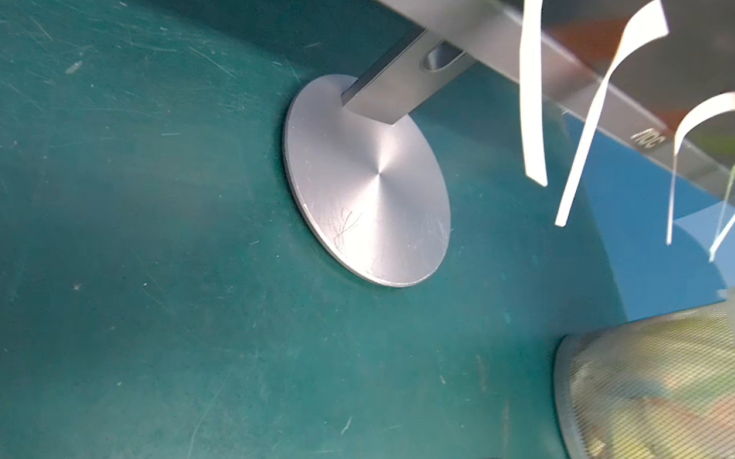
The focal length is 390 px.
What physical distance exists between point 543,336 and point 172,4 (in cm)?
48.3

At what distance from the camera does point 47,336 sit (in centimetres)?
16.8

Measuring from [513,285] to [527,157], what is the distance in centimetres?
38.1

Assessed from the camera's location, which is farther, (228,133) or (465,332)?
(465,332)

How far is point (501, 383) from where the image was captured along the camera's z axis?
41.2 centimetres

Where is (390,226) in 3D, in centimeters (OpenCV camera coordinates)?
(1.6, -0.1, 35.2)

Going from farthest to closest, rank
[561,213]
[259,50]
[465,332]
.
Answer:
[465,332], [259,50], [561,213]

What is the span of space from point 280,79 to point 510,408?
1.172 feet

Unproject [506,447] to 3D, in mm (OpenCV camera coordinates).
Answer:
(120, 186, 388)

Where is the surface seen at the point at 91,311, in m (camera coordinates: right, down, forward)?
(-0.147, 0.041, 0.184)

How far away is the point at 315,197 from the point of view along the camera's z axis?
0.304 meters

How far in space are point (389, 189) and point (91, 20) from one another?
0.259 metres

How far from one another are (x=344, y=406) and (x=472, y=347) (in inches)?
6.40

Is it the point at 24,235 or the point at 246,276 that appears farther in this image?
the point at 246,276

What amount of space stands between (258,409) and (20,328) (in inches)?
5.42

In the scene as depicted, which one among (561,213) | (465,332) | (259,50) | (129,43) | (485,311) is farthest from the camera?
(485,311)

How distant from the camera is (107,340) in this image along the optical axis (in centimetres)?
18.6

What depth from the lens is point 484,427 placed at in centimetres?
37.6

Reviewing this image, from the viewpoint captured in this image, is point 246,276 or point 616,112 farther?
point 246,276

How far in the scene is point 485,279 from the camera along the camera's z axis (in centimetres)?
44.5

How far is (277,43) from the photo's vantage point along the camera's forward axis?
341mm

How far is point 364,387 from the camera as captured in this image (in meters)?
0.297

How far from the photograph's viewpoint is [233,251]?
25.2 centimetres
